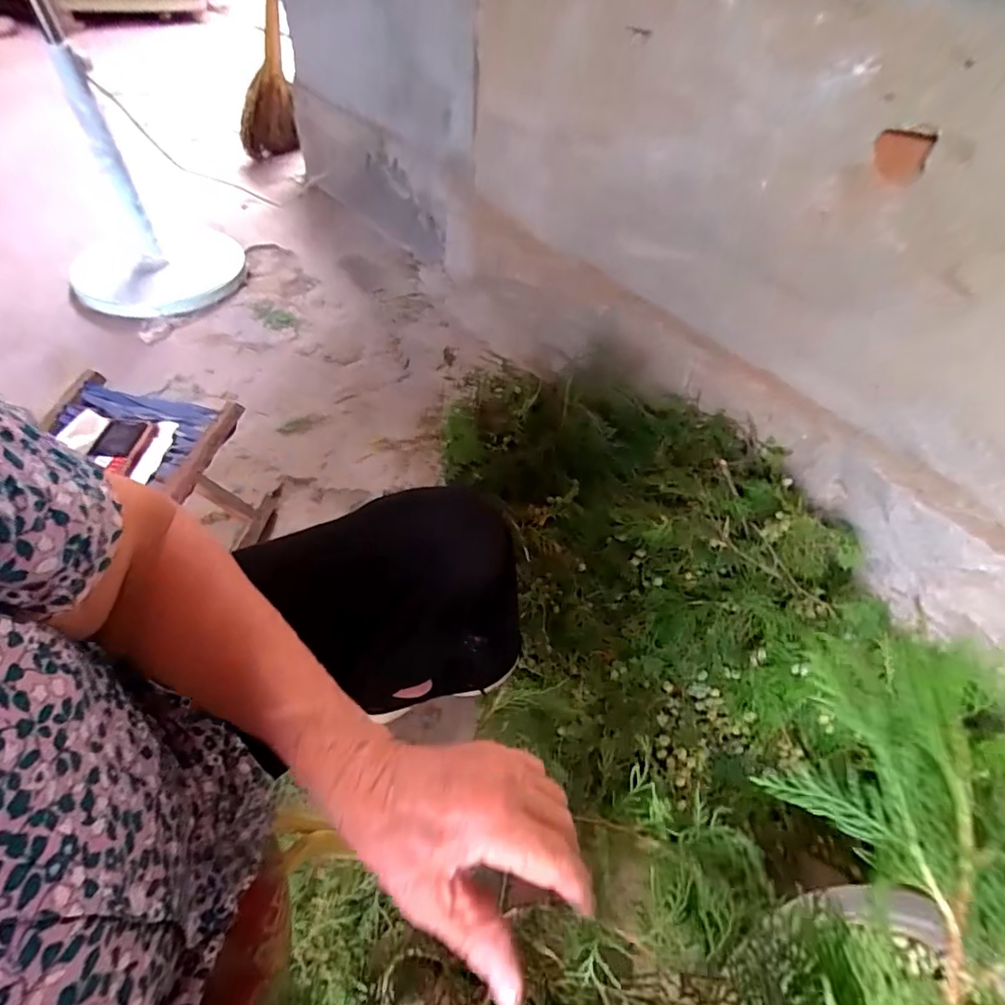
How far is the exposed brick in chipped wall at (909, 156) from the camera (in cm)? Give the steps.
Edge pixels: (873, 143), (936, 143)
Actual span ≈ 7.6 cm
Span in pixels = 936 - 873 = 63 px
Focal length ≈ 520 px
Depth = focal length * actual span / span in pixels = 520 * 7.6 / 63 = 62.7 cm
